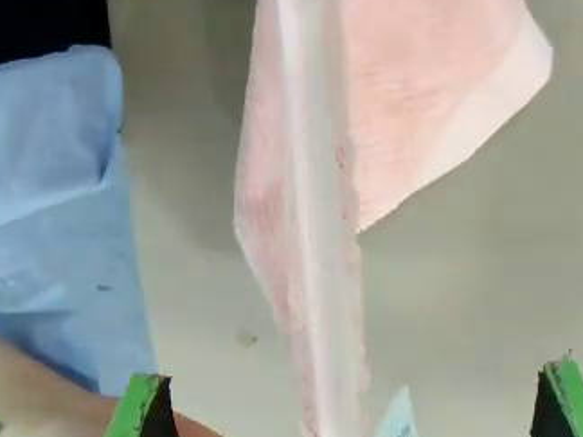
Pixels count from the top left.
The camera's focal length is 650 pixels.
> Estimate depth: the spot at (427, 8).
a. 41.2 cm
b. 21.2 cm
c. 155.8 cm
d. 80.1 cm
a.
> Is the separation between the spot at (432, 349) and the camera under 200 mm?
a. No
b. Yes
a.
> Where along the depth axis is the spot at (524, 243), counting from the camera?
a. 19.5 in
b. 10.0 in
a.
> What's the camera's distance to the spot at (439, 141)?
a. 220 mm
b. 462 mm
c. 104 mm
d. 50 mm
b.
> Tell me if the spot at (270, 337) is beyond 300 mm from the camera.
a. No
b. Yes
b.
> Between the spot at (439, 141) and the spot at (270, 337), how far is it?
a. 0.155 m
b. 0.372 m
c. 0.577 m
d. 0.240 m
d.
